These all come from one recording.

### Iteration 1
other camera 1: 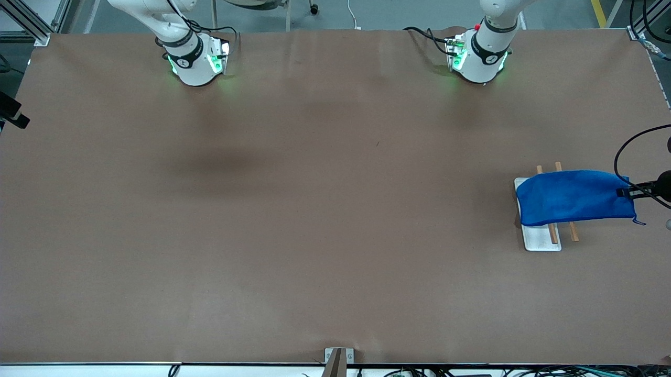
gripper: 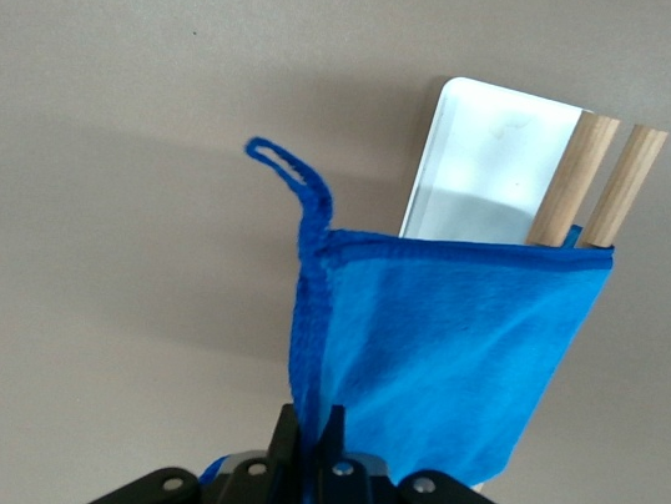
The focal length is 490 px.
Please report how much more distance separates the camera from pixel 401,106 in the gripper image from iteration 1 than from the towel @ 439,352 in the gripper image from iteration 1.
Pixel 401,106 in the gripper image from iteration 1 is 104 mm farther back.


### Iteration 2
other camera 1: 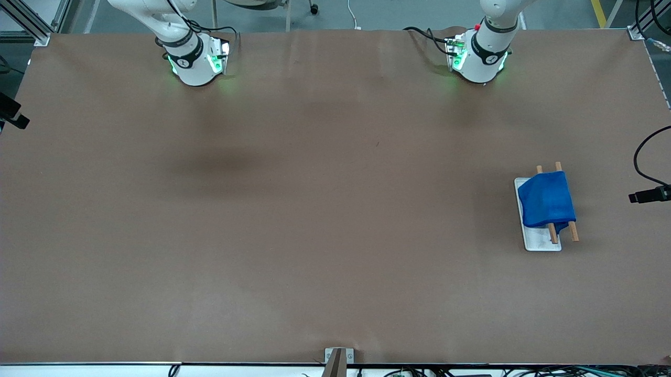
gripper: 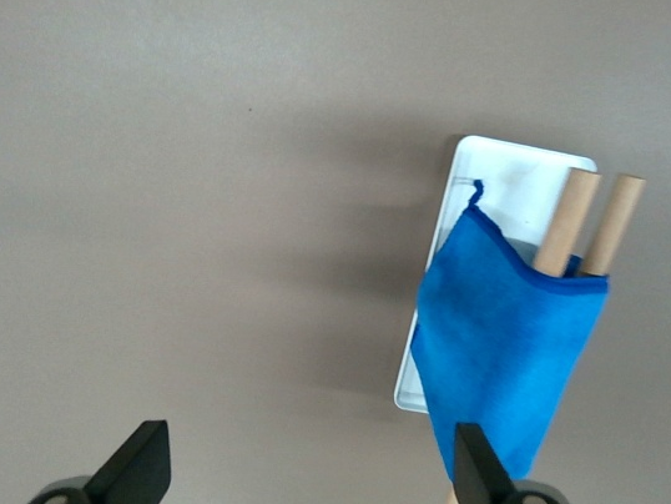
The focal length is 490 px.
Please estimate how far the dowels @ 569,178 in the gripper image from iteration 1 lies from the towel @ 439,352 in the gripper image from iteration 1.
Looks like 92 mm.

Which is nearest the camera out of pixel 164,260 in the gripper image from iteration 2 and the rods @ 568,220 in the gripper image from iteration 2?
The rods @ 568,220 in the gripper image from iteration 2 is closest.

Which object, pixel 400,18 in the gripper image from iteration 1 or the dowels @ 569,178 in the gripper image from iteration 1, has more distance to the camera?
Looks like pixel 400,18 in the gripper image from iteration 1.

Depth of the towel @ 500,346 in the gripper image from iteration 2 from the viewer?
The camera is 291 mm from the towel @ 500,346 in the gripper image from iteration 2.

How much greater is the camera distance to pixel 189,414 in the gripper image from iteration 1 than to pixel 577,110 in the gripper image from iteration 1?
I'd say 89 mm.

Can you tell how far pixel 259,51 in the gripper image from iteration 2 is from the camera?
Approximately 360 mm.

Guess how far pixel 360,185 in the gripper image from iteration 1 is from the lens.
I'd say 337 mm.

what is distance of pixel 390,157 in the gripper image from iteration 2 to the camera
Around 380 mm.

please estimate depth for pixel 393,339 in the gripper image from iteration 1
About 199 mm from the camera.

